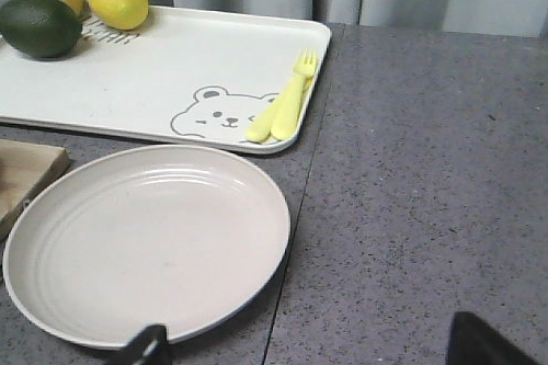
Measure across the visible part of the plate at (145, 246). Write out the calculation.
Actual size ≈ 19.3 cm
Edge pixels: (2, 262), (289, 230)
Size in the image = √((289 − 2)² + (262 − 230)²) = 289 px
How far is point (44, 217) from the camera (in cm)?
40.9
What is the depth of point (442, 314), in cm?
36.9
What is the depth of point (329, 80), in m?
0.599
